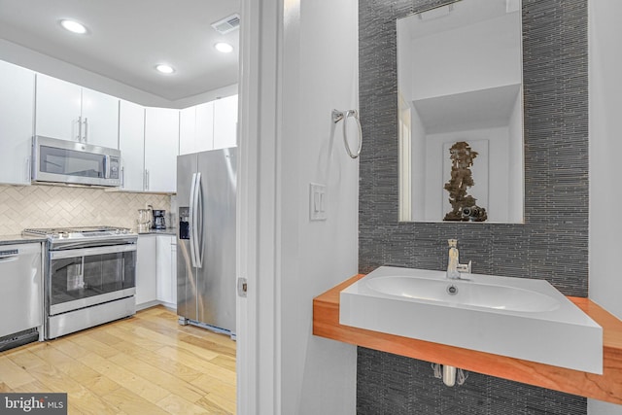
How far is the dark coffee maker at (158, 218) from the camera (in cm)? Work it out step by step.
Endpoints: (159, 209), (159, 229)
Actual span ~ 25.3 cm
Apparent span = 229 - 209 = 20 px
Focal length ~ 310 px
Depth = focal length * actual span / apparent span = 310 * 25.3 / 20 = 392.1 cm
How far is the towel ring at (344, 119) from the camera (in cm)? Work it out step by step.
Endpoints: (343, 110), (357, 158)
Actual span ~ 21.3 cm
Apparent span = sqrt((357 - 343)**2 + (158 - 110)**2) = 50 px
Depth = focal length * actual span / apparent span = 310 * 21.3 / 50 = 132.1 cm
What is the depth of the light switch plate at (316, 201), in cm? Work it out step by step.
Endpoints: (318, 183), (318, 220)
Actual span ~ 14.0 cm
Apparent span = 220 - 183 = 37 px
Depth = focal length * actual span / apparent span = 310 * 14.0 / 37 = 117.3 cm
